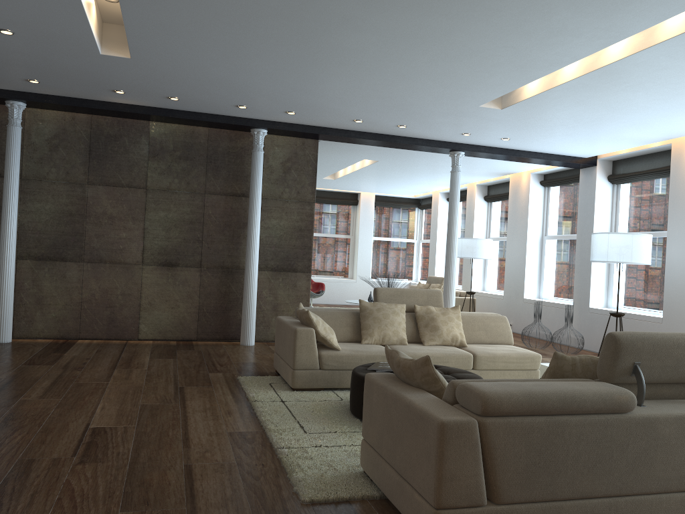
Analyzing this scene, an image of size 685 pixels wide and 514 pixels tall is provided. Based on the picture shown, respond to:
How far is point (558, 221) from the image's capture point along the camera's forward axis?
10713 mm

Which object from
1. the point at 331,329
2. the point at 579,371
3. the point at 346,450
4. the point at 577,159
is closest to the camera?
the point at 579,371

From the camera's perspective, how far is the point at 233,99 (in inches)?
270

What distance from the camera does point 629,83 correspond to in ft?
18.1

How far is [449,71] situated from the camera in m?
5.45

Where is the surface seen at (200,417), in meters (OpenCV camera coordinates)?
(-1.05, 1.19, 4.39)

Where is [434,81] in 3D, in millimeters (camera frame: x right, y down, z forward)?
(893, -1705, 5761)

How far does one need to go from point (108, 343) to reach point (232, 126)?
3.21 m

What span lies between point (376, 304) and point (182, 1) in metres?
3.33

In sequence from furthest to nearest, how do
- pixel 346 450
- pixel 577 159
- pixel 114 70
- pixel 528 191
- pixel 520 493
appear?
pixel 528 191
pixel 577 159
pixel 114 70
pixel 346 450
pixel 520 493

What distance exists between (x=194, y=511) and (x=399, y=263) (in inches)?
546

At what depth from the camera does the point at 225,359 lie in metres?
6.79

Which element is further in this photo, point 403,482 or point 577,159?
point 577,159

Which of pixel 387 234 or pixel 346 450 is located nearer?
pixel 346 450

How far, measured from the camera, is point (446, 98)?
6.32 metres

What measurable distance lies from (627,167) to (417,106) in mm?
4193

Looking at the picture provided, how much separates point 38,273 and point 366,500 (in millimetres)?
6048

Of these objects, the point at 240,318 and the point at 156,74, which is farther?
the point at 240,318

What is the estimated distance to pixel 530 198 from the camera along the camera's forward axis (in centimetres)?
1101

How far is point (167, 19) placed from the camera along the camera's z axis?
4.56 m

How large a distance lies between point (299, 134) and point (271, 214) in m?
1.17

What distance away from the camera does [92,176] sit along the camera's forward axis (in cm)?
764

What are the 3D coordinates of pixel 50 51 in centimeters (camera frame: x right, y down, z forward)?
(-270, -190, 548)
